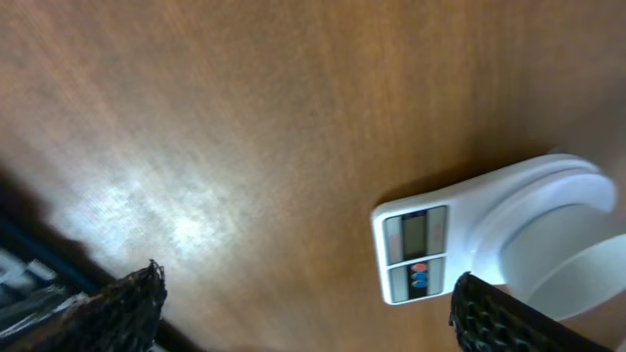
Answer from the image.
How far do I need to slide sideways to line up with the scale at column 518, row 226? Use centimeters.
right 18.0 cm
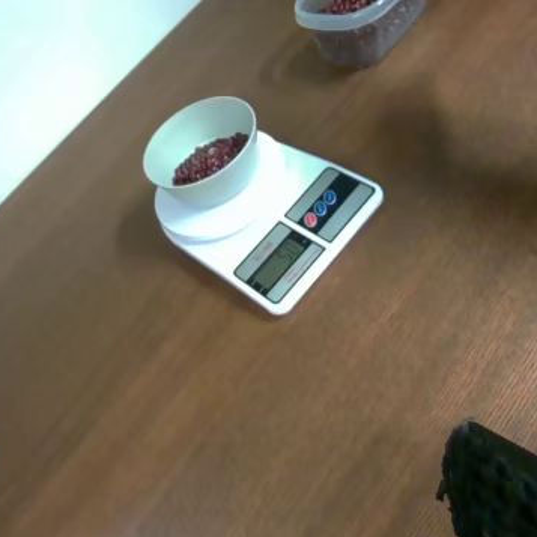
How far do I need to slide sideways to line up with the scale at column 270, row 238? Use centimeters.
right 4.2 cm
